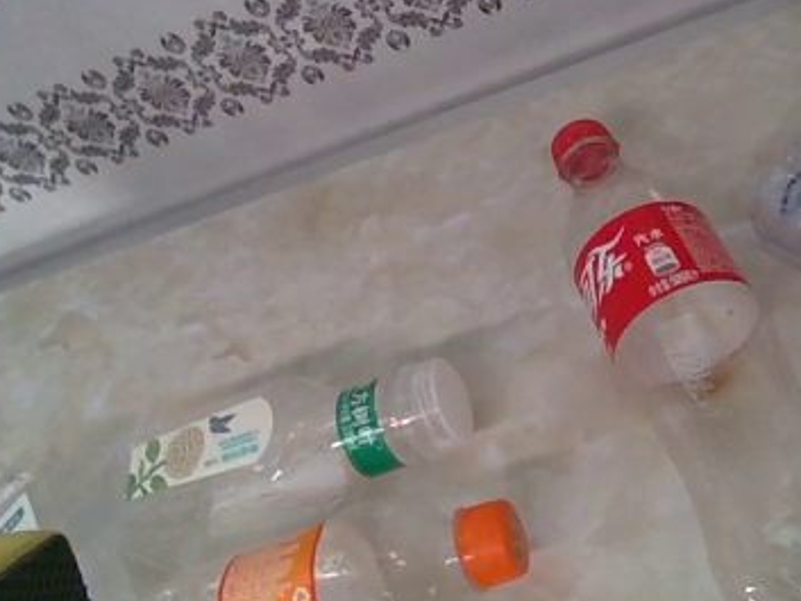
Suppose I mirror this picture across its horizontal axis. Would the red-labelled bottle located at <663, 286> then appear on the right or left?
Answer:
right
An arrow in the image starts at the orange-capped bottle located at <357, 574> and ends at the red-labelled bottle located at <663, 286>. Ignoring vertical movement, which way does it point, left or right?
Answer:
right
